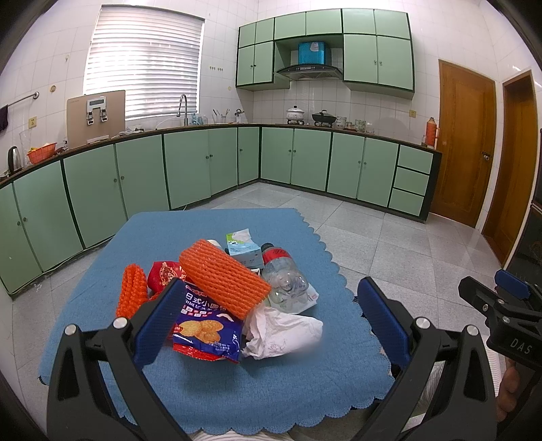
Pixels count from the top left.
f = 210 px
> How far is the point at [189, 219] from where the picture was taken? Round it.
Around 0.6 m
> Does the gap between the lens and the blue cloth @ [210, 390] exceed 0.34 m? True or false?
False
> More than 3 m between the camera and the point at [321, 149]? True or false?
False
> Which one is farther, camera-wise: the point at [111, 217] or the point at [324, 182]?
The point at [324, 182]
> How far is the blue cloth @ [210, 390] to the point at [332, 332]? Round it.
Around 0.2 m
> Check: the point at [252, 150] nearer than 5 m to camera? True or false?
True
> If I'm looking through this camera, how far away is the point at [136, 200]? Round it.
Around 1.4 m
